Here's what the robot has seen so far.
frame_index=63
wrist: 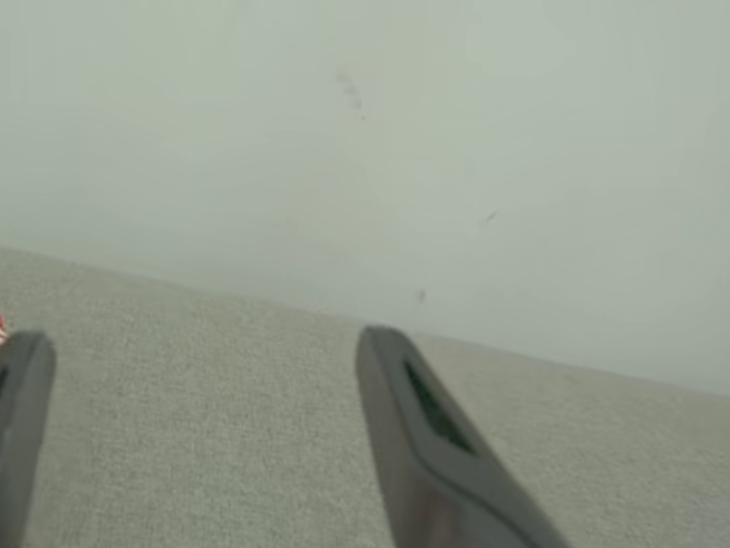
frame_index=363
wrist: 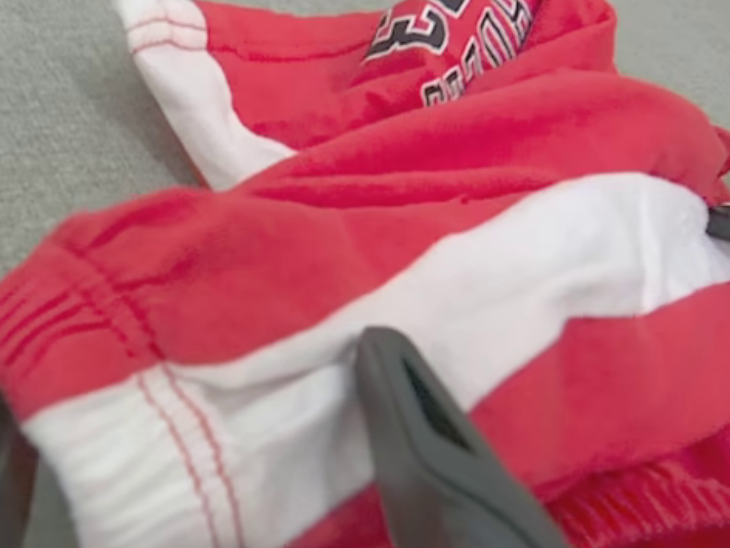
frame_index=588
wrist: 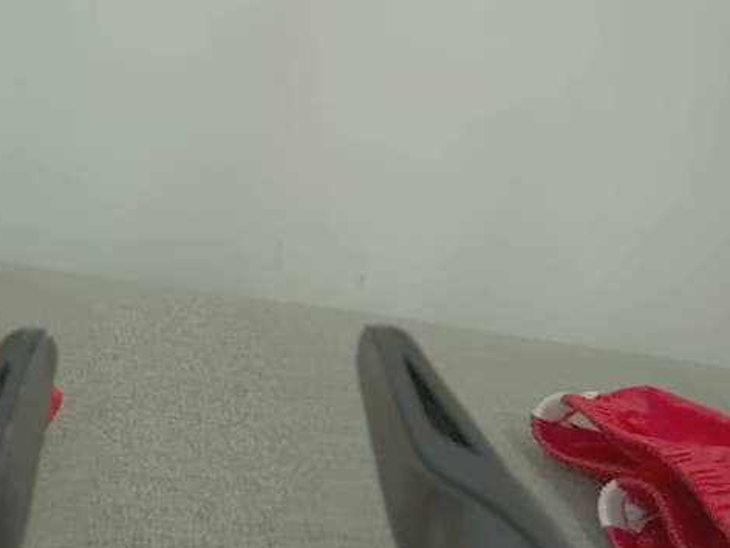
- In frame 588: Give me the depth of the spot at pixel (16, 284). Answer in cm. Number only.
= 37.7
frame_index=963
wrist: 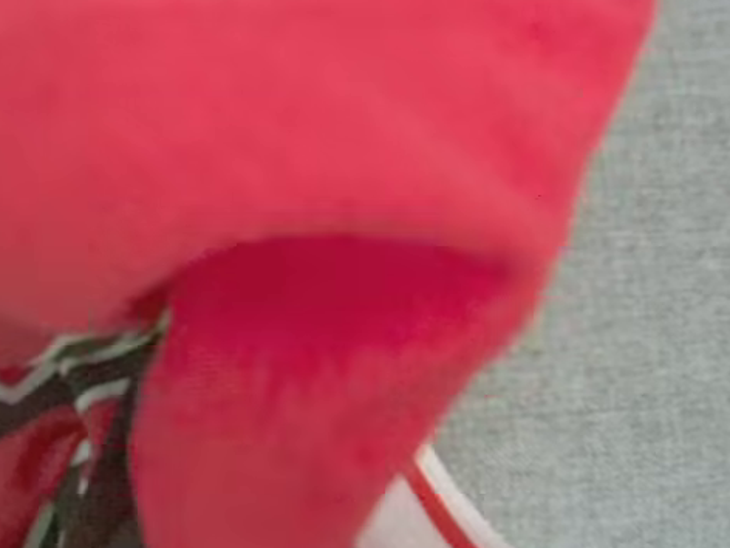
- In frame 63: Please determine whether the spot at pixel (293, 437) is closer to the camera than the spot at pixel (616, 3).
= Yes
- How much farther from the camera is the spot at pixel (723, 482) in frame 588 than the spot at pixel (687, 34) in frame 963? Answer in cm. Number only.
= 12.9
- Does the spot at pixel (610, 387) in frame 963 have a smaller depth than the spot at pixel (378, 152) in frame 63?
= Yes
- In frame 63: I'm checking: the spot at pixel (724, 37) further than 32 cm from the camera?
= Yes
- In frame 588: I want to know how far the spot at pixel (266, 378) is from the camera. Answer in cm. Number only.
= 35.3
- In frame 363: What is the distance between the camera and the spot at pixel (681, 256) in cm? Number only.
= 19.7
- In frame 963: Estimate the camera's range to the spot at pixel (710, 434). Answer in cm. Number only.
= 15.5
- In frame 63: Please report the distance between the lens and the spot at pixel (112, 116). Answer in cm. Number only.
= 60.5
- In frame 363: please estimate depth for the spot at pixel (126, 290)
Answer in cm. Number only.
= 9.0
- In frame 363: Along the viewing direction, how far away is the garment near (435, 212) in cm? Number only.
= 14.3
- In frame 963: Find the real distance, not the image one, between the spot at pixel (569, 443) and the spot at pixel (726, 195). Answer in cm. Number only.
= 5.5
